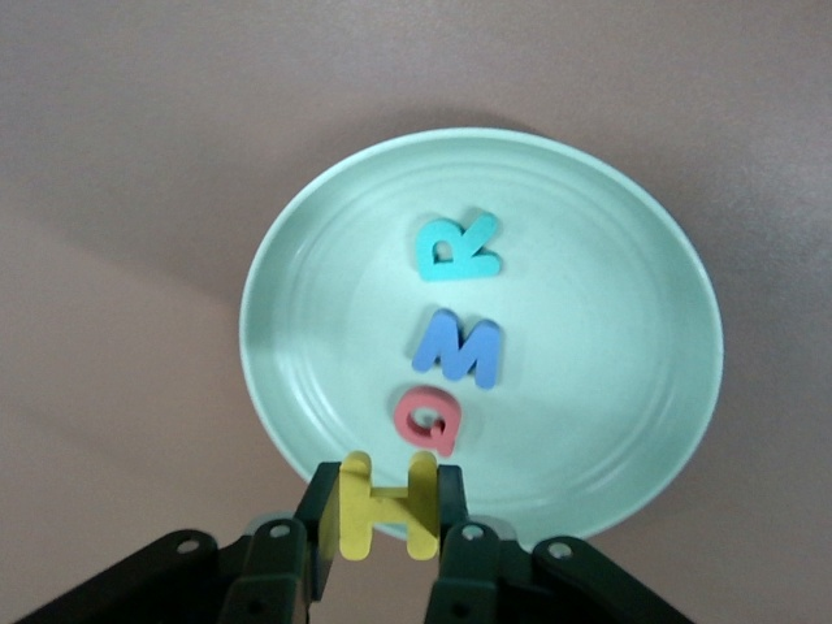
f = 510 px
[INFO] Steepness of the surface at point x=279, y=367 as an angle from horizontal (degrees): 43
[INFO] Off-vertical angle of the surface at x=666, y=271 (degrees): 35
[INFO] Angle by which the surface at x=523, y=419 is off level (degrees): 2
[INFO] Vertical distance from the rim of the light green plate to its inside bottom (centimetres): 2.3
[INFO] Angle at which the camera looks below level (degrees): 65
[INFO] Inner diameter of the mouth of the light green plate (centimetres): 18.6
